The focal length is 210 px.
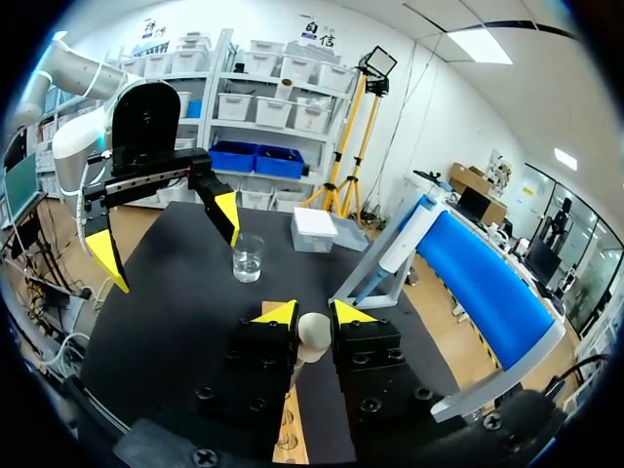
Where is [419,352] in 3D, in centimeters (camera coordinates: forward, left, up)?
(32.4, -21.0, -25.2)

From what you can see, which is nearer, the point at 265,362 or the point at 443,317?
the point at 265,362

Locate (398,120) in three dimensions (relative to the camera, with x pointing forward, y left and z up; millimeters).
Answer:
(2142, -1008, 1330)

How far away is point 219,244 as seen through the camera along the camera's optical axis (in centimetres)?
48.1

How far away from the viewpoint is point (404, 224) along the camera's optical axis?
30.0 centimetres

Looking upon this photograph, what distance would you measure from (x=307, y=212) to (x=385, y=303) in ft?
1.083

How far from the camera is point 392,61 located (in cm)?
118.5

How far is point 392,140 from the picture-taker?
2.232 meters

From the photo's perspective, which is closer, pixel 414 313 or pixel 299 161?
pixel 414 313

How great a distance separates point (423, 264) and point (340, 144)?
5.203ft

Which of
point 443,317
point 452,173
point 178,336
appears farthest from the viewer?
point 452,173

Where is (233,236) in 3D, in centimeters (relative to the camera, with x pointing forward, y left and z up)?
(14.3, 6.1, -0.6)

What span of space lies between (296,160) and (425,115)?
1.881m

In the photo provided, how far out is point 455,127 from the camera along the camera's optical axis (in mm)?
2318

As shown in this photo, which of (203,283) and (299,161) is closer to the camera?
(203,283)

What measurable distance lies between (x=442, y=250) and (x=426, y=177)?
7.189 feet

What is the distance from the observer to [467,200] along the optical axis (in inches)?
65.16

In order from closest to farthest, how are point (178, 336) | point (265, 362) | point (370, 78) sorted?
point (265, 362) < point (178, 336) < point (370, 78)

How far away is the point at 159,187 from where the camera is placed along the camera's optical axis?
0.156 meters

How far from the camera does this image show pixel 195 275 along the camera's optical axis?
1.227ft

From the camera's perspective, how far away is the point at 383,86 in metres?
1.459

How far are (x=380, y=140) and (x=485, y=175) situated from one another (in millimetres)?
2481

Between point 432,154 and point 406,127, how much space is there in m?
0.634
